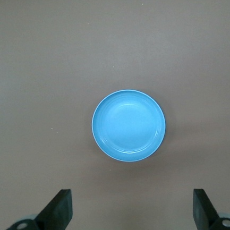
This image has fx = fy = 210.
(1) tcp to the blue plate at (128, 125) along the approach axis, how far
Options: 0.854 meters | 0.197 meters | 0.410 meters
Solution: 0.410 meters
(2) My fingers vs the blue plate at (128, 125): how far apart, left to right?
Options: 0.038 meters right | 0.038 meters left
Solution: 0.038 meters left
